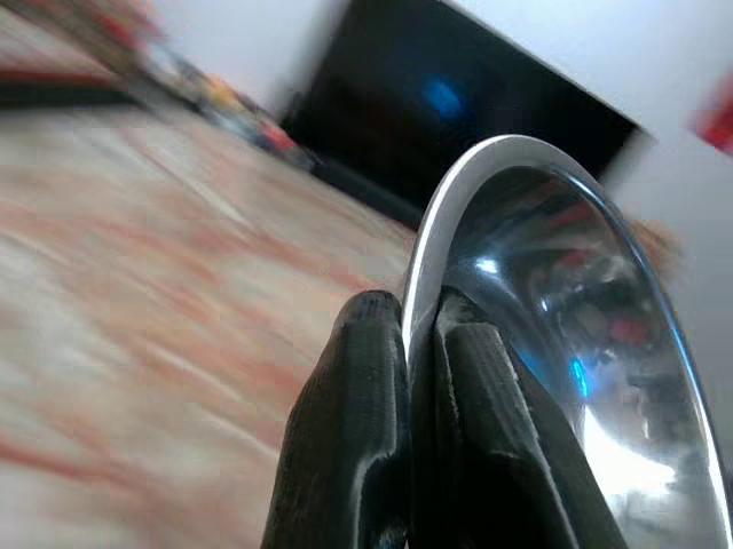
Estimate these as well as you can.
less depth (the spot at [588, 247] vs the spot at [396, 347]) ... The spot at [396, 347].
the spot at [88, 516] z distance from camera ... 0.18 metres.
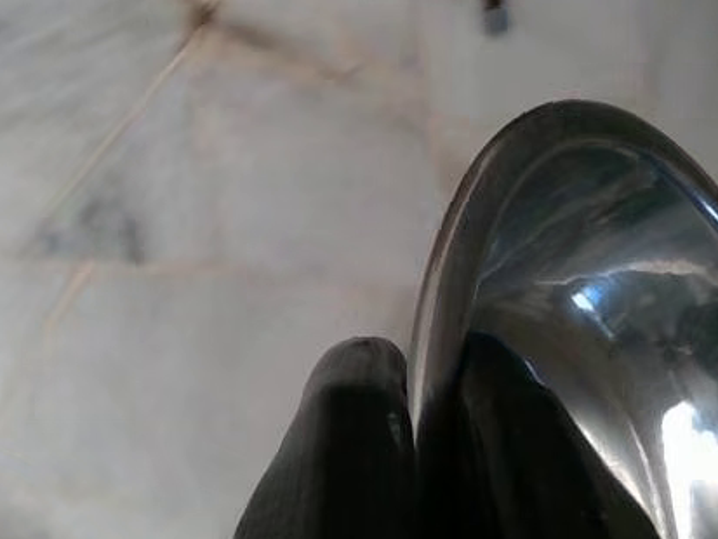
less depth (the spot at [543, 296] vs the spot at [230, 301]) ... The spot at [543, 296].
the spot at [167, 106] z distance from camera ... 0.72 metres.
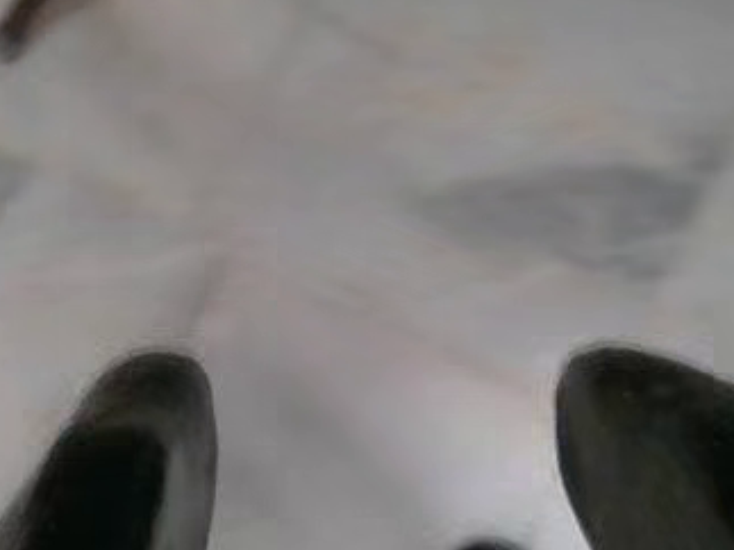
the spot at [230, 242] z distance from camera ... 0.69 metres.
